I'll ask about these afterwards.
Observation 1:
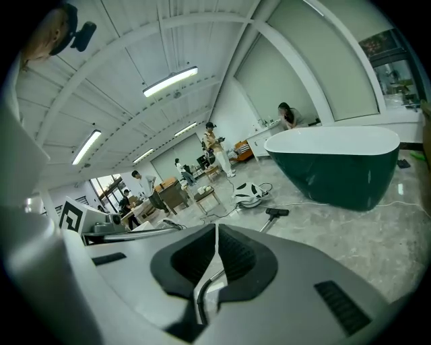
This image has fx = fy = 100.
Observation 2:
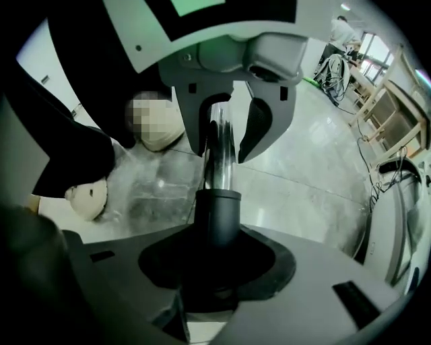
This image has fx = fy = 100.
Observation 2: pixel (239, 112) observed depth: 25 centimetres
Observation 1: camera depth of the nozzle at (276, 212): 94 centimetres
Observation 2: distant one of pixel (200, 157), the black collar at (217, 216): pixel (200, 157)
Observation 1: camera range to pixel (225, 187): 254 centimetres
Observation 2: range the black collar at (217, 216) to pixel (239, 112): 27 centimetres
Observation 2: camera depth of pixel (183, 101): 8 centimetres
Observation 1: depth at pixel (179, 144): 506 centimetres
